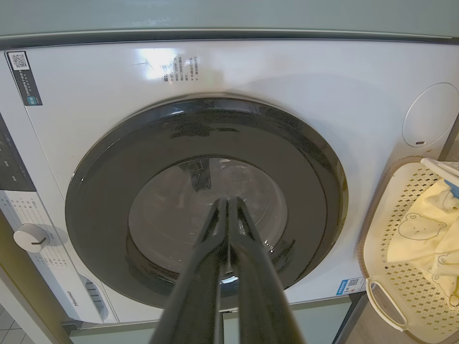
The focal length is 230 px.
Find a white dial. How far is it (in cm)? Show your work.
Location: (29, 236)
Edges: (20, 227), (42, 248)
Size in pixels = √((42 − 20)² + (248 − 227)²) = 30 px
Real size ≈ 5.1 cm
Depth = focal length × real size / size in pixels = 230 × 5.1 / 30 = 39.1 cm
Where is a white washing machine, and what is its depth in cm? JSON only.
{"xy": [116, 132], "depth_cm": 29.0}
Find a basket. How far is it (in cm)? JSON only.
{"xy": [438, 326], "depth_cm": 37.1}
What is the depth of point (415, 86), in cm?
34.8
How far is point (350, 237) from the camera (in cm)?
49.3
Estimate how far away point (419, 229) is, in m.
0.394
